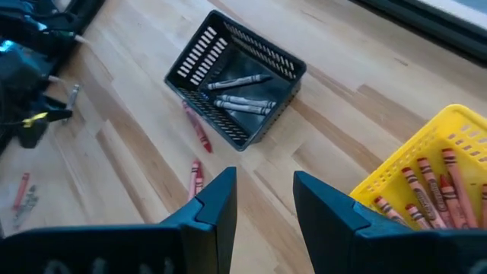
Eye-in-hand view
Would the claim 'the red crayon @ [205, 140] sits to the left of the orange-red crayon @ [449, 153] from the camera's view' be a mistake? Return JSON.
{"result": "no"}
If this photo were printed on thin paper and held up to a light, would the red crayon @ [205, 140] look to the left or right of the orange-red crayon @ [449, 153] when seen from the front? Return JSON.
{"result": "left"}
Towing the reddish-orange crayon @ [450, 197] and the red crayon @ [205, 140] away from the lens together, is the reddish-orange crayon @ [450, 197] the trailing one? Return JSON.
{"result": "yes"}
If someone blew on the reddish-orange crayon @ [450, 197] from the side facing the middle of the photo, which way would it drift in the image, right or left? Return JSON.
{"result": "right"}
